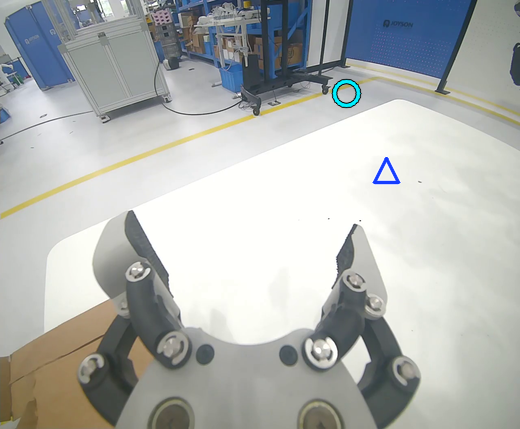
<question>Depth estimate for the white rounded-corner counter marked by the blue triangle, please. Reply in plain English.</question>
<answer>38 cm from the camera.</answer>
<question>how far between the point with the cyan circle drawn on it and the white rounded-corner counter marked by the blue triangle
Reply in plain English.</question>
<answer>Around 249 cm, point to point.</answer>
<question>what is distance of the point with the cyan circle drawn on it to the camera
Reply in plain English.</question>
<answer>About 224 cm.</answer>
